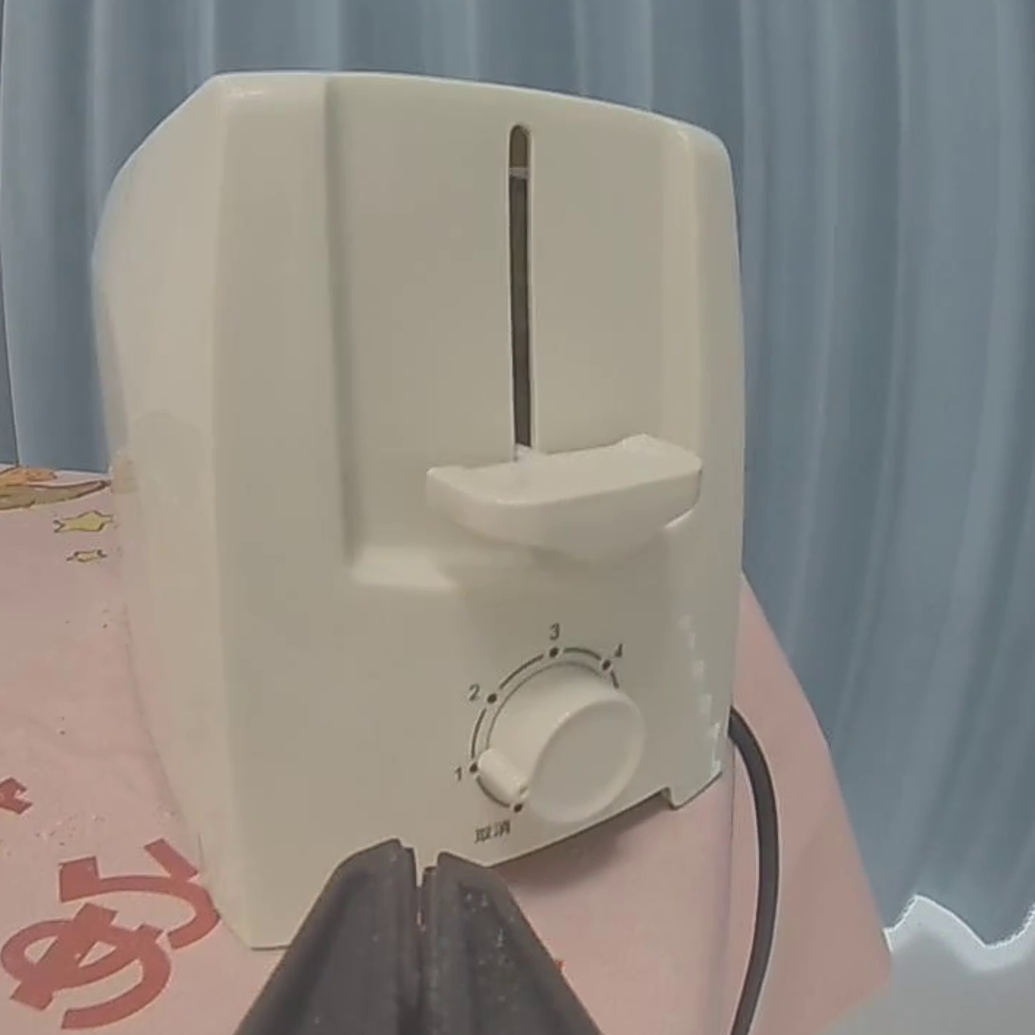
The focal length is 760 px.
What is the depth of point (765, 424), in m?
0.86
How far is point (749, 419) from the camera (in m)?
0.88
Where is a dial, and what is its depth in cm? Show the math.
Pixel: (558, 755)
Endpoints: (529, 811), (600, 670)
Apparent span = sqrt((600 - 529)^2 + (811 - 670)^2) = 158 px
Physical span: about 2.9 cm
Distance from the camera = focal length * physical span / apparent span = 760 * 2.9 / 158 = 13.9 cm
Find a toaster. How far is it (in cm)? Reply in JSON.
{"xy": [412, 335], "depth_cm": 12.4}
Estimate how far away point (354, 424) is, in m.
0.12
